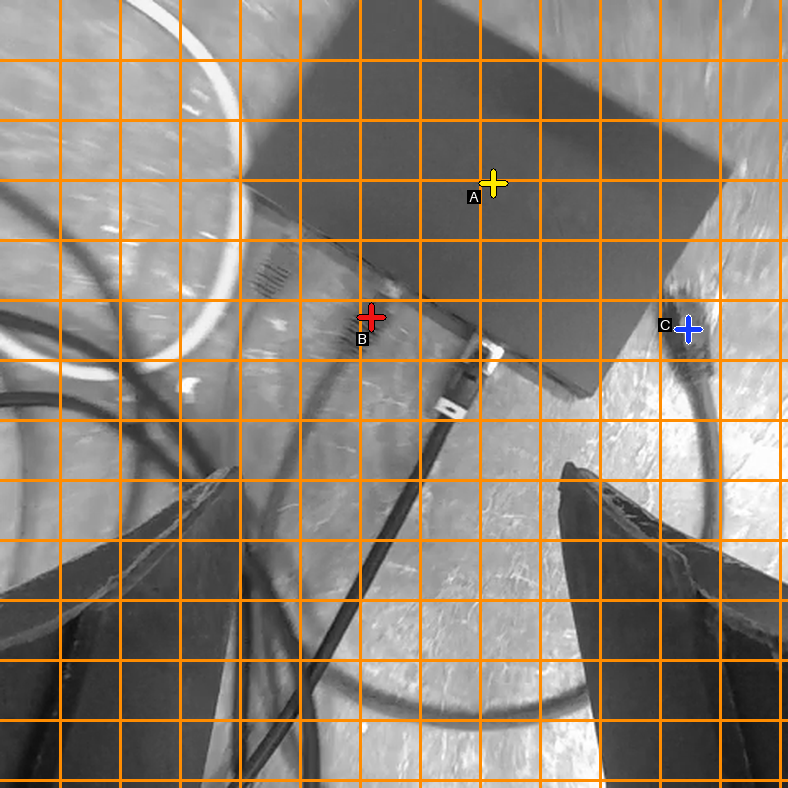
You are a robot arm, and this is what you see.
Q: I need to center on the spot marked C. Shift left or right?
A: Right.
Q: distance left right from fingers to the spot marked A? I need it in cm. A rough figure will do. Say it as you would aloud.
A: Right: three centimetres.
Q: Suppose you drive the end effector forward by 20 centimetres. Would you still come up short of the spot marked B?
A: Nope.
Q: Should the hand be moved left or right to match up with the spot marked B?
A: Left.
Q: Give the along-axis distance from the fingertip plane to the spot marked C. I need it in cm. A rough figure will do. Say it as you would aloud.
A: Eleven centimetres.
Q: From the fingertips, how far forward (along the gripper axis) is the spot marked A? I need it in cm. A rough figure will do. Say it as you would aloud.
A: Fifteen centimetres.
